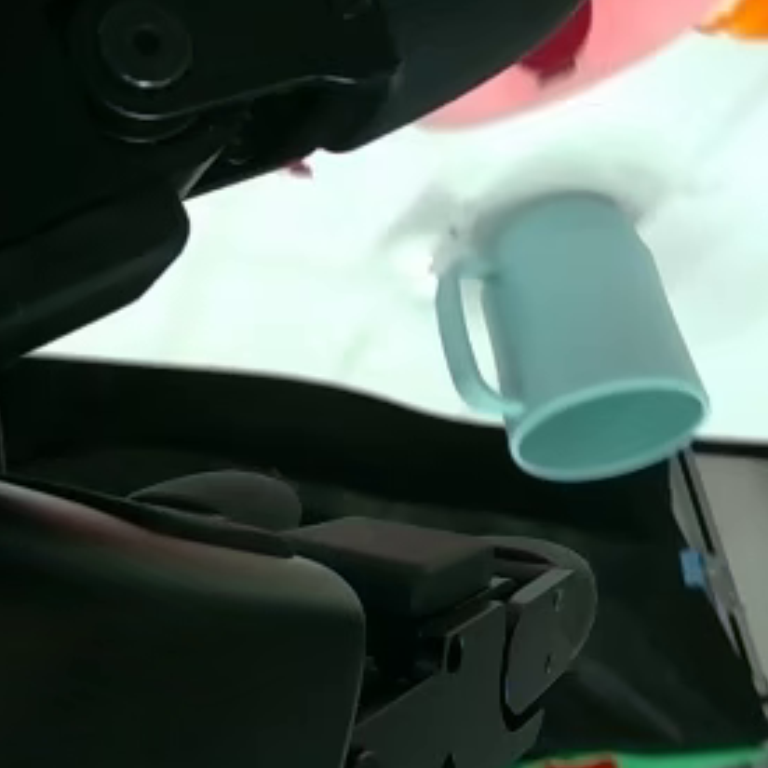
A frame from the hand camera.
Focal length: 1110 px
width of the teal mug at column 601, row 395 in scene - 9 cm
